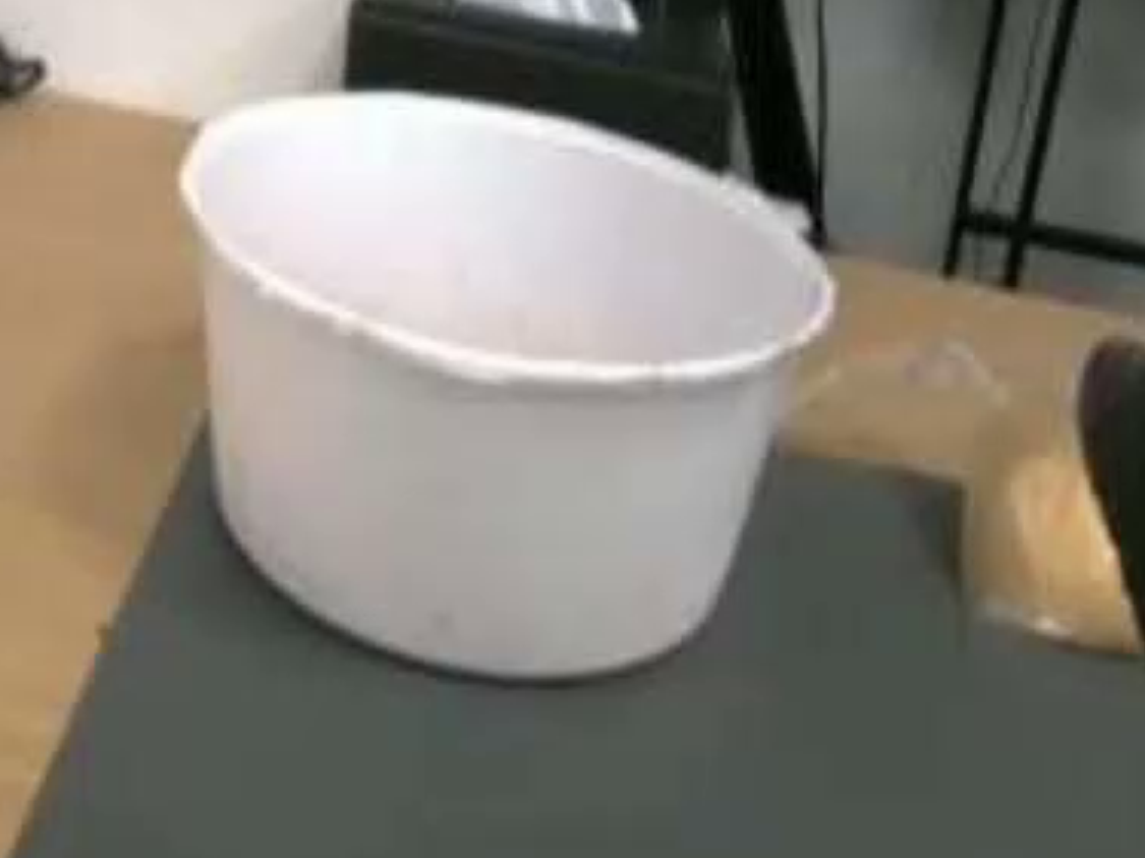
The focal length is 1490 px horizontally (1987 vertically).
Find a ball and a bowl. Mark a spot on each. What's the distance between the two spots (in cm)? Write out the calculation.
Ball: at (1051, 541), depth ~ 53.5 cm
Bowl: at (499, 389), depth ~ 42.2 cm
Difference in the image plane ~ 21.2 cm
Depth difference = 53.5 - 42.2 = 11.3 cm
Total distance = sqrt(difference in the image plane**2 + depth difference**2) = sqrt(21.2**2 + 11.3**2) = 24.0 cm
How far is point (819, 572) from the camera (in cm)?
56.1
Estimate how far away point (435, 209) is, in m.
0.617
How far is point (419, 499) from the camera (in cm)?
44.7
